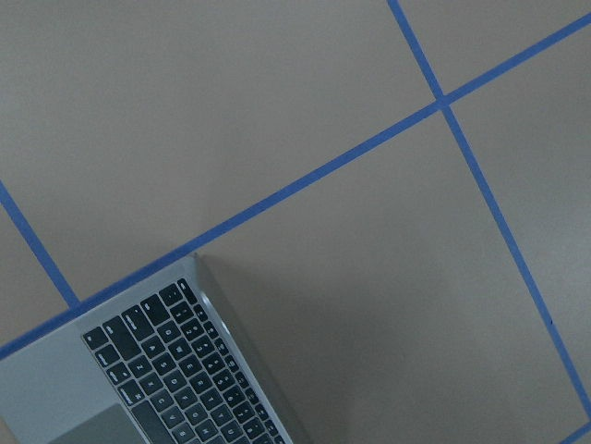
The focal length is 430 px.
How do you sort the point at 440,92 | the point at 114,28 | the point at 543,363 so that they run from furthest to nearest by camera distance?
the point at 543,363 → the point at 440,92 → the point at 114,28

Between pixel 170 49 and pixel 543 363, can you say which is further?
pixel 543 363

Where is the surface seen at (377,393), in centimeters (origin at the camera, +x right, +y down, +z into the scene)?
(8.4, 17.4, 43.9)

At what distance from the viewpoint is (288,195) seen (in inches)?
16.22

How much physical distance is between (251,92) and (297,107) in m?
0.045

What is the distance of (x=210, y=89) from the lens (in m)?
0.395

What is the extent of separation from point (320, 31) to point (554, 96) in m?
0.256

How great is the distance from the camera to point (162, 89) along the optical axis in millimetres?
388

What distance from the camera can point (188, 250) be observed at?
40.1 centimetres

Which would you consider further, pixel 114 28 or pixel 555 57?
pixel 555 57

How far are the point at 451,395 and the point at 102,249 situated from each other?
1.247ft

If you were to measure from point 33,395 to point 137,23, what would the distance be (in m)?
0.341

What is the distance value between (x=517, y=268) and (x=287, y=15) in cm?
34.8

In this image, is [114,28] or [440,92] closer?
[114,28]

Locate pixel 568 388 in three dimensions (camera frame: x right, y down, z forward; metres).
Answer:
(0.304, 0.184, 0.475)

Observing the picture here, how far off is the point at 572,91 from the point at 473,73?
11.6 cm

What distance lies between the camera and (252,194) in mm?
406

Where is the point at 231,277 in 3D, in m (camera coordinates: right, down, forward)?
(-0.061, 0.052, 0.409)

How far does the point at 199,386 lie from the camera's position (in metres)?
0.396

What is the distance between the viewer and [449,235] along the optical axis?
44.0cm

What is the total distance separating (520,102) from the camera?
443mm

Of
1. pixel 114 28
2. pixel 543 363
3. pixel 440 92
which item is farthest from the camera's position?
pixel 543 363

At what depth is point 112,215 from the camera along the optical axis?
1.271 ft
